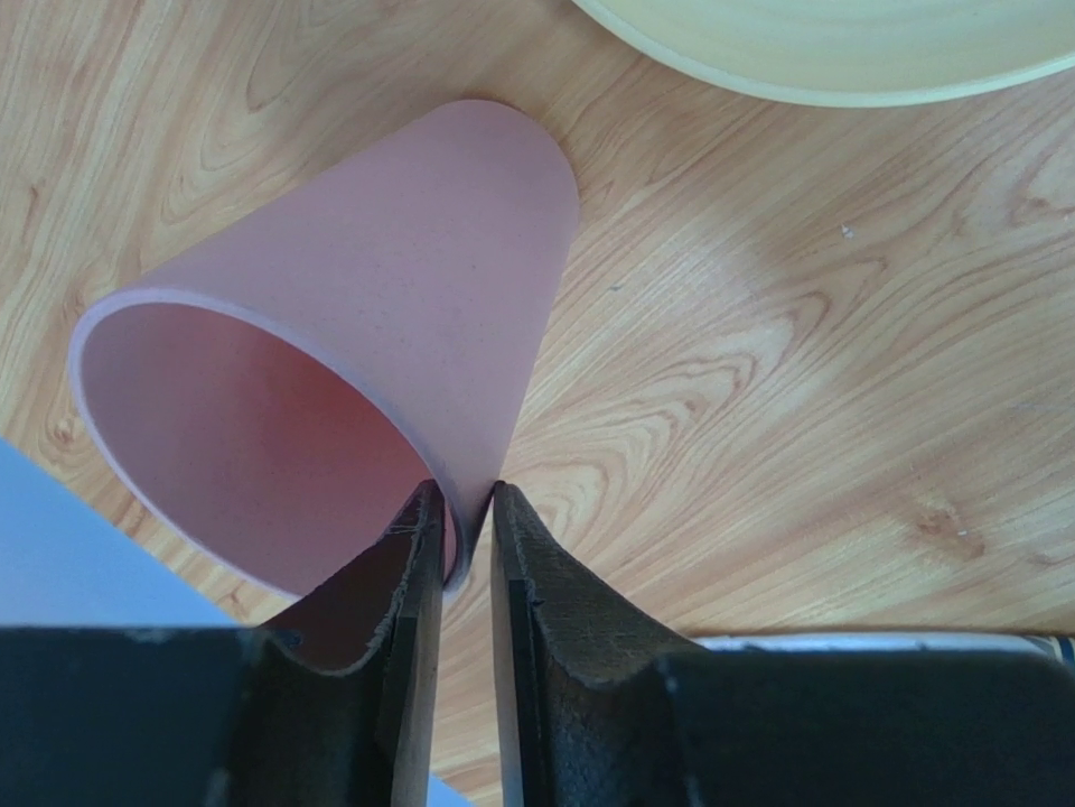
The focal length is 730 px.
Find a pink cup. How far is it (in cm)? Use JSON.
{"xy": [319, 335], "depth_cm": 11.3}
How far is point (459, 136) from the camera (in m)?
0.19
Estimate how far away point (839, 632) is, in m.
0.29
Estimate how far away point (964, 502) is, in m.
0.24
